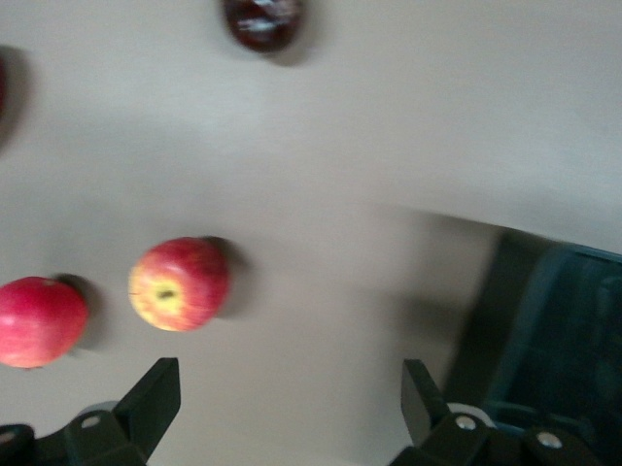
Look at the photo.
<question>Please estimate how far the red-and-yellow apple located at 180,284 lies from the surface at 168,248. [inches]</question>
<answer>Straight line: 1.2 in.</answer>
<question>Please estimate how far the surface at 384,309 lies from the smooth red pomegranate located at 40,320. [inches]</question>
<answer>Straight line: 11.4 in.</answer>
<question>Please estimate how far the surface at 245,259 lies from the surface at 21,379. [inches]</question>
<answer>Straight line: 11.5 in.</answer>
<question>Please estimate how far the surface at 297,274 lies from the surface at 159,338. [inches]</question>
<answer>Straight line: 6.1 in.</answer>
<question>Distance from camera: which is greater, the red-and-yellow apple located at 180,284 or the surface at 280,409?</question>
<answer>The surface at 280,409 is further away.</answer>
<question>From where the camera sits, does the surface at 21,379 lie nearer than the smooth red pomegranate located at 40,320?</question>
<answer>No.</answer>
